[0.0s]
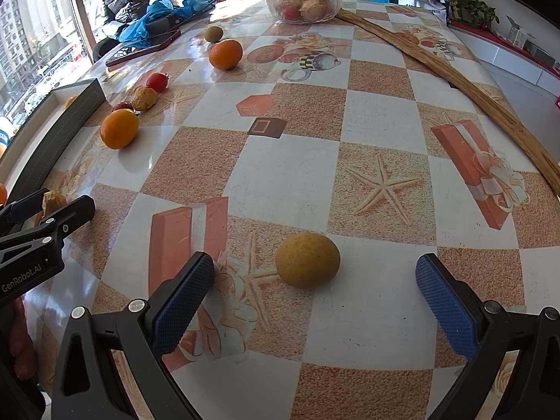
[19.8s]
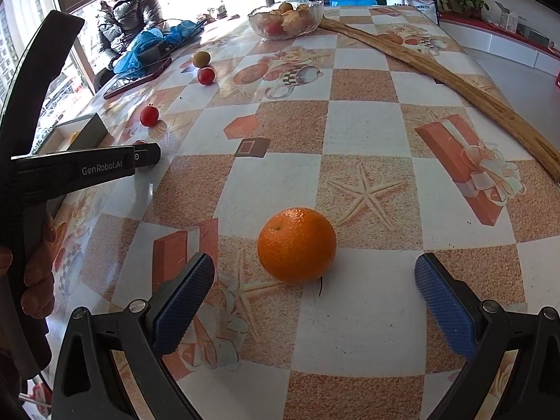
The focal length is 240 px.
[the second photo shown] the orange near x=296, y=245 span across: 33 millimetres
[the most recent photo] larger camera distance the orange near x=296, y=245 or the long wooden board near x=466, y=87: the long wooden board
